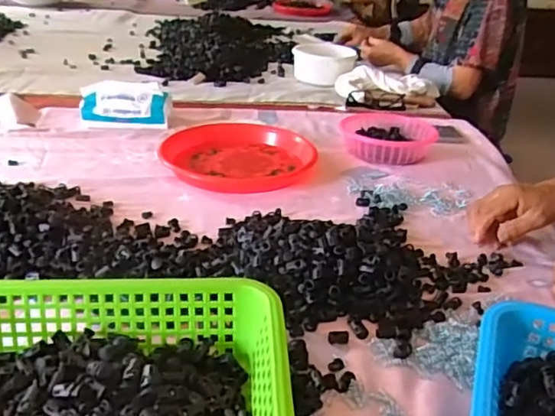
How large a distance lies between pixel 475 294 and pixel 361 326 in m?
0.15

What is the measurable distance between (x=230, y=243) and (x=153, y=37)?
1.26 m

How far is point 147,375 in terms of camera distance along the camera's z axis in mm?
428

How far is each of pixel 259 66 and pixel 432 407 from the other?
1.20 meters

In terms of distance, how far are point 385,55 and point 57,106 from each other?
0.85 metres

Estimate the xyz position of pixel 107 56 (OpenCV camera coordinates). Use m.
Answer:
(-0.463, -0.412, 1.512)

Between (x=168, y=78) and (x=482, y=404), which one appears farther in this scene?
(x=168, y=78)

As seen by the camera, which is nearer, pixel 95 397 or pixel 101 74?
pixel 95 397

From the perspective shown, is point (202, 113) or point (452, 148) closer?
point (452, 148)

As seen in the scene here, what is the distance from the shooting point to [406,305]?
0.60 m

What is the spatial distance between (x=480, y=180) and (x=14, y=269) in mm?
718

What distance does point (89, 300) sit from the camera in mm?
491

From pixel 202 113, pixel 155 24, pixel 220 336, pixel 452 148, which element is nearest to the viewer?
pixel 220 336

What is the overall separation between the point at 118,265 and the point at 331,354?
25.1cm

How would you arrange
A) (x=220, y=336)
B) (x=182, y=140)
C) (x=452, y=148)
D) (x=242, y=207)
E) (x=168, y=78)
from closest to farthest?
(x=220, y=336), (x=242, y=207), (x=182, y=140), (x=452, y=148), (x=168, y=78)

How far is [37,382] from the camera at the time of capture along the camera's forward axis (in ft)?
1.42

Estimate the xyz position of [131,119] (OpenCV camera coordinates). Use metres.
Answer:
(-0.273, -0.165, 1.038)

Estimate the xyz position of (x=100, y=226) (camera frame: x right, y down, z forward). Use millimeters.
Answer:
(-226, 24, 708)

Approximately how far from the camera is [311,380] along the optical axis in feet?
1.62

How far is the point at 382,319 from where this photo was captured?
0.58 metres

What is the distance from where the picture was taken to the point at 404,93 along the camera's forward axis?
1.29 metres

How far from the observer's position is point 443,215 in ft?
2.64

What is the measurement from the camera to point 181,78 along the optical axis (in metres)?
1.35
